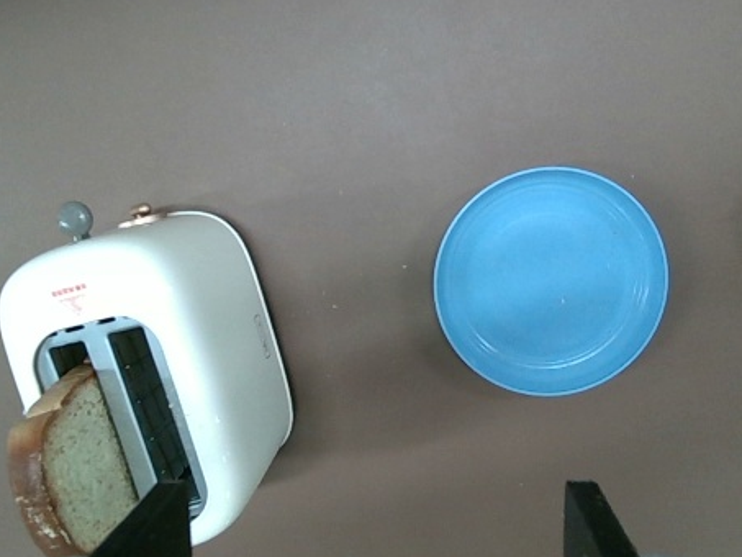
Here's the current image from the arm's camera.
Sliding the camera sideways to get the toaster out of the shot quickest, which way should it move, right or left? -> right
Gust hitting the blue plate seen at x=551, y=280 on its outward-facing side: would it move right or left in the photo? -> left
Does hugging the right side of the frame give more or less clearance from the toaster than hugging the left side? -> more
